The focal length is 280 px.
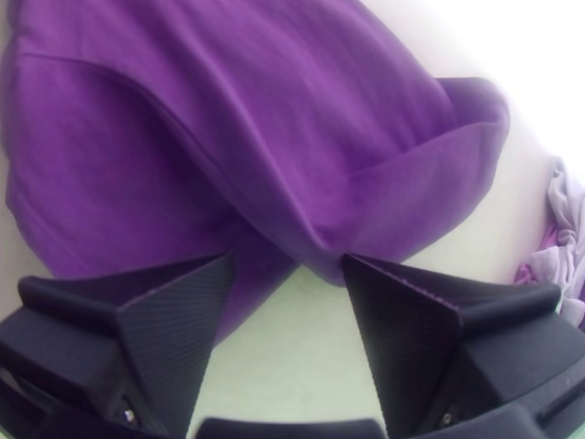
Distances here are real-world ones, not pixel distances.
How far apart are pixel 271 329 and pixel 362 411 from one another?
0.300 ft

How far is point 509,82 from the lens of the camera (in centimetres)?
25.3

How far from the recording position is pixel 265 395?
140 mm

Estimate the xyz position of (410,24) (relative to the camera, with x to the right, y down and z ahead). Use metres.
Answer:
(0.116, -0.184, 0.207)

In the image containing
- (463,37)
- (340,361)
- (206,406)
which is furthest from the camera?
(463,37)

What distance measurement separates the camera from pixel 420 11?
0.712ft

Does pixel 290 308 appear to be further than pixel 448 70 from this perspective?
No

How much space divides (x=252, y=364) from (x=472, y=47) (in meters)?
0.38

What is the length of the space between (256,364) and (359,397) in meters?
0.07

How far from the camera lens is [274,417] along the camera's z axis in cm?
13.9

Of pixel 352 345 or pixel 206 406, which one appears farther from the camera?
pixel 352 345

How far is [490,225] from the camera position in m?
0.20

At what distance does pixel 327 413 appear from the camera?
0.485ft

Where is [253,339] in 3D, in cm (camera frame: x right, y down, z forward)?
(-2.0, 6.5, 14.2)

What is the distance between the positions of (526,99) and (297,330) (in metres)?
0.41

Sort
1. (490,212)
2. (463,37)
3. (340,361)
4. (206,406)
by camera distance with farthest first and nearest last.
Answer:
(463,37)
(490,212)
(340,361)
(206,406)

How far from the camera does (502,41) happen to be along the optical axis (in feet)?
0.89

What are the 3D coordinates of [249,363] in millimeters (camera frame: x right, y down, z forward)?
(-23, 79, 140)

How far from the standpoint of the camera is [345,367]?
0.506 ft

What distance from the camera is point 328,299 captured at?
6.13 inches

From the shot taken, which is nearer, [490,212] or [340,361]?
[340,361]

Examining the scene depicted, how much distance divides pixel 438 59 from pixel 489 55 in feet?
0.42

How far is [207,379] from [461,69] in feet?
1.09
